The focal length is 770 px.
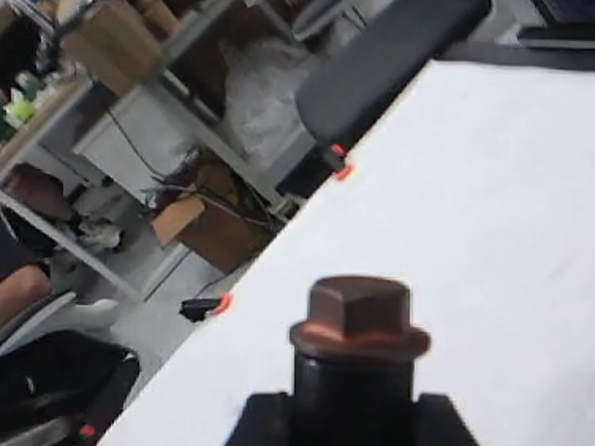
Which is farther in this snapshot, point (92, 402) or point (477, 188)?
point (92, 402)

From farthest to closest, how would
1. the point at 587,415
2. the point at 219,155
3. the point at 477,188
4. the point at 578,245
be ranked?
the point at 219,155
the point at 477,188
the point at 578,245
the point at 587,415

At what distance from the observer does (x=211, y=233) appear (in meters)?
2.508

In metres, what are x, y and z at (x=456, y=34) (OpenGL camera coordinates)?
(0.323, 0.384, -1.568)

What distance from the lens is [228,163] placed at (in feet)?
8.113

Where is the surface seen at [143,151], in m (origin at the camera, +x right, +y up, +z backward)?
(-0.565, 0.264, -2.904)

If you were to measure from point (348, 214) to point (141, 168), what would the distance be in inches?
94.32

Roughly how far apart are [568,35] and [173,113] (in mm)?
2036

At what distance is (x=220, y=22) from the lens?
2.857 metres

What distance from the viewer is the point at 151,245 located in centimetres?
337.9

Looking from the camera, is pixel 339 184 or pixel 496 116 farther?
pixel 339 184

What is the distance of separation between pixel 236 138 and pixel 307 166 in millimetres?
264

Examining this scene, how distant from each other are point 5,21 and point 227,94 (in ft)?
2.945

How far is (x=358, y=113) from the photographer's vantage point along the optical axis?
1.630 m

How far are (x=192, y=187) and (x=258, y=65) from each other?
515mm

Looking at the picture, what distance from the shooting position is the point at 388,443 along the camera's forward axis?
10.6 centimetres

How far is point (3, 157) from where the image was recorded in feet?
9.398

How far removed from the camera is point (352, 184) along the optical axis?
2.187ft

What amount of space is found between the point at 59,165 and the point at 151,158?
92.8cm

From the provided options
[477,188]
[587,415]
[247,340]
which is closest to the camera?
[587,415]

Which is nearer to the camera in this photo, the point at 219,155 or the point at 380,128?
the point at 380,128

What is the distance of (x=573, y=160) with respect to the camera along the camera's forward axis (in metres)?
0.468

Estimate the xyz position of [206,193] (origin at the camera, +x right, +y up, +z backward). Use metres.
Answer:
(-0.289, 0.093, -2.499)
